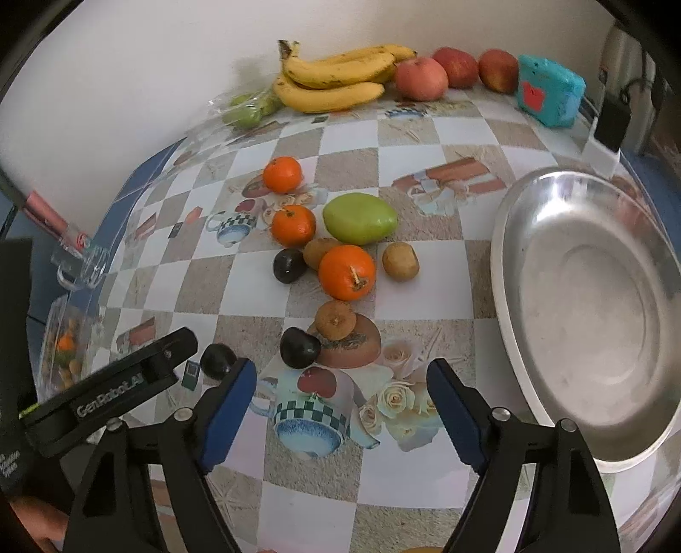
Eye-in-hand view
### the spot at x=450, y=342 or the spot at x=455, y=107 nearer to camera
The spot at x=450, y=342.

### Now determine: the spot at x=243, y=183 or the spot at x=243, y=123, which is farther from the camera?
The spot at x=243, y=123.

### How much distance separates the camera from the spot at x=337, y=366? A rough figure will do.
17cm.

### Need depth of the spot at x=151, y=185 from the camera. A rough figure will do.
39cm.

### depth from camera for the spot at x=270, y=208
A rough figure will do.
25cm.

